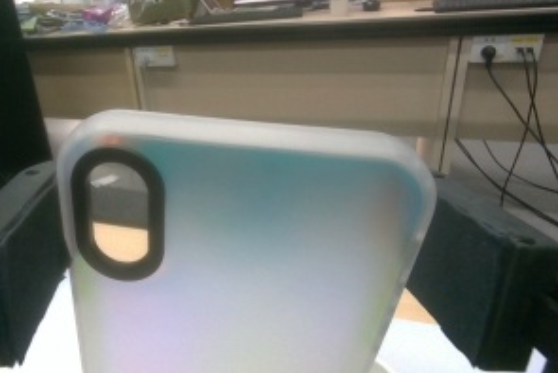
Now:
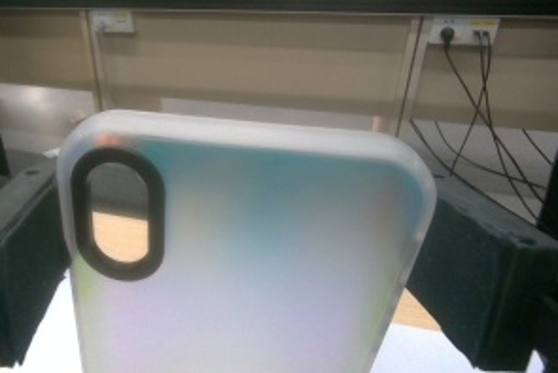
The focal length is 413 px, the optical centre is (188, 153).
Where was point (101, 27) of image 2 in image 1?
[144, 62]
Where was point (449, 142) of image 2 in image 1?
[499, 161]
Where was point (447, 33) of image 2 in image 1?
[488, 51]
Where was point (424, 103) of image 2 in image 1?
[469, 122]
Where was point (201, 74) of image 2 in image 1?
[241, 103]
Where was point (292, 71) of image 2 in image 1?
[330, 95]
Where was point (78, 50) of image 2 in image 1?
[123, 84]
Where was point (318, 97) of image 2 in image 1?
[358, 120]
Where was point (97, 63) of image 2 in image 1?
[141, 96]
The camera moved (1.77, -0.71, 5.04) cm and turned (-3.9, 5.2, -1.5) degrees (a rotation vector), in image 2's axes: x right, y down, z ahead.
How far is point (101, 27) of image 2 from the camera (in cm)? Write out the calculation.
In image 1: (144, 62)
Lens distortion: small
With the camera's turn undone = (144, 62) rotated by (3.9, -5.2, 1.5) degrees = (107, 29)
Disparity in x = 107 - 101 = 6 px, too small to triangulate
Estimated depth ≈ 161.3 cm
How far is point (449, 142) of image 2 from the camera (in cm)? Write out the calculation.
In image 1: (499, 161)
Lens distortion: small
With the camera's turn undone = (499, 161) rotated by (3.9, -5.2, 1.5) degrees = (444, 140)
Disparity in x = 444 - 449 = -5 px, too small to triangulate
Estimated depth ≈ 167.9 cm
